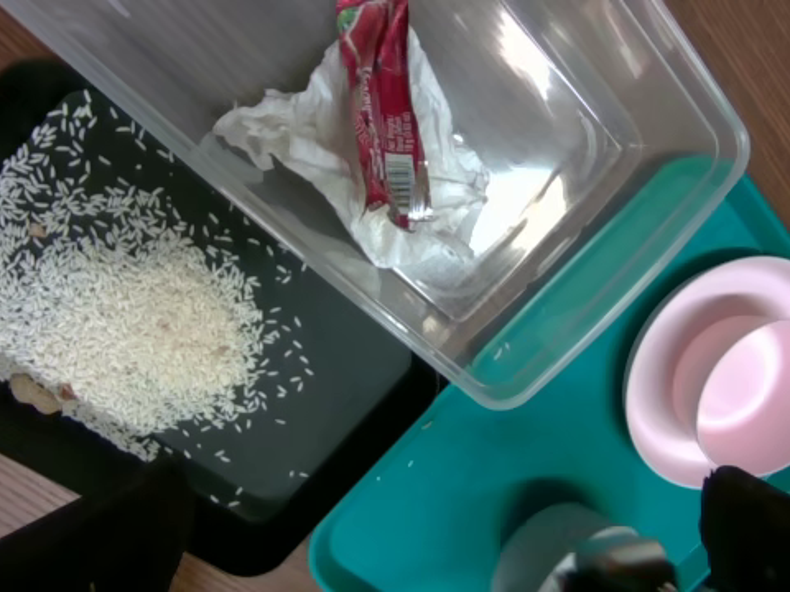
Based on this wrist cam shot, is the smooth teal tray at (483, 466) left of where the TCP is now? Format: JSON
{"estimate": false}
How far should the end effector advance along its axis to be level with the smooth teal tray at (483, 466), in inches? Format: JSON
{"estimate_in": 9.0}
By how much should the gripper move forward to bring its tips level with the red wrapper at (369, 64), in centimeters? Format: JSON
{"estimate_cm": 21.8}
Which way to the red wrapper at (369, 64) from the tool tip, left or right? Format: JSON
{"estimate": "left"}
